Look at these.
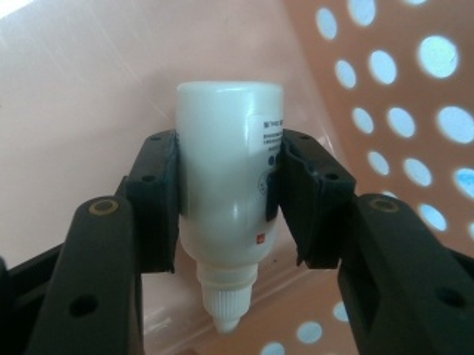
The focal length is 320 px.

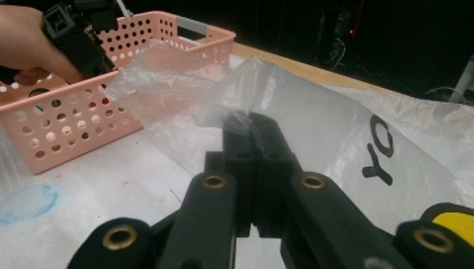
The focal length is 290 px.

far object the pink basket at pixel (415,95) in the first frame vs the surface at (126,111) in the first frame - The surface at (126,111) in the first frame.
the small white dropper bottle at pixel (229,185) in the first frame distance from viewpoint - 0.09 m.
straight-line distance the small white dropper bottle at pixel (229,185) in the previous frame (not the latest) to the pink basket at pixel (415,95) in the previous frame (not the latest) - 0.05 m.
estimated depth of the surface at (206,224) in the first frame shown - 0.10 m.
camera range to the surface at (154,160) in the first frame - 0.08 m.
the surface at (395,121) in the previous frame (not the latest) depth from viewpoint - 0.09 m.
